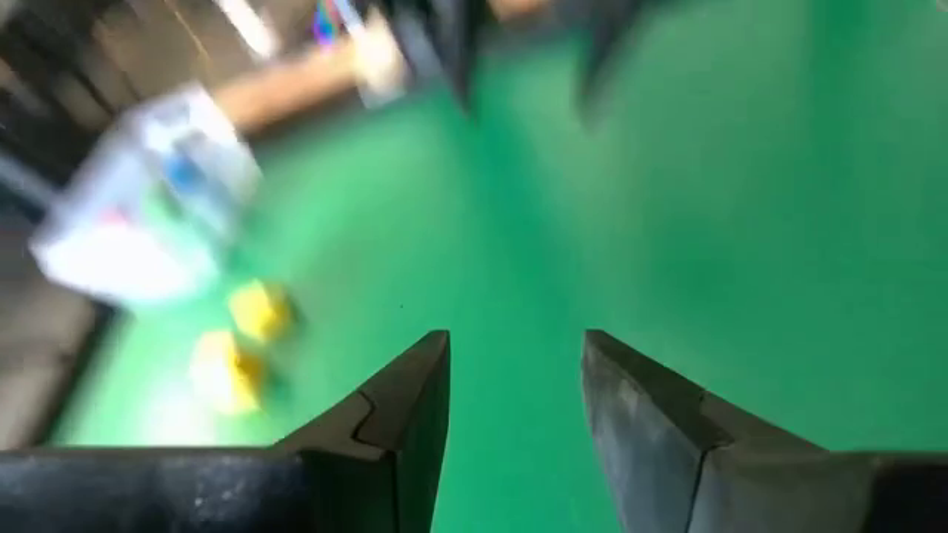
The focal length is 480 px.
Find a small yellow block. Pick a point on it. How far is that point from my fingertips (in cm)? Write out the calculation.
Where the fingertips would meet: at (521, 354), depth ≈ 11.0 cm
Small yellow block: at (258, 304), depth ≈ 36.5 cm
Forward = object depth - fingertip depth = 36.5 - 11.0 = 25.5 cm
Right of the fingertips ≈ -17.7 cm
Down from the fingertips ≈ 0.6 cm
Straight-line distance = sqrt(forward^2 + right^2 + down^2) = sqrt(25.5^2 + (-17.7)^2 + 0.6^2) = 31.0 cm
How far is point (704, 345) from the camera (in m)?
0.23
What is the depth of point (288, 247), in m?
0.43
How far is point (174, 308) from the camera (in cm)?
45.4
